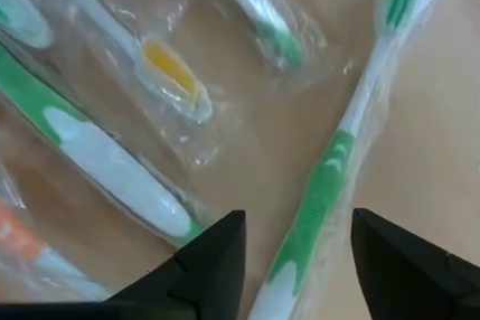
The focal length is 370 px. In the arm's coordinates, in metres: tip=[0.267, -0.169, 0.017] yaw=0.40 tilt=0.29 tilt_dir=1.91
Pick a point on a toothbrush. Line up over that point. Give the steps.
Toothbrush: at (81, 140)
Going straight down, the gripper lands at: (299, 213)
Error right in the picture ≈ -0.075 m
Error up in the picture ≈ 0.026 m
Picture right, in the arm's axes = (cos(yaw), sin(yaw)) = (cos(0.40), sin(0.40)) = (0.921, 0.389)
Picture up, in the arm's axes = (-sin(yaw), cos(yaw)) = (-0.389, 0.921)
Move = error right × picture right + error up × picture up = -0.075 × (0.921, 0.389) + 0.026 × (-0.389, 0.921) = (-0.079, -0.005) m
Target = tip + move = (0.267, -0.169) + (-0.079, -0.005) = (0.188, -0.174) m
Length of the move = √((-0.079)² + (-0.005)²) = 0.079 m
Already lined up (within 0.02 m)? 0.079 ≥ 0.02, so no
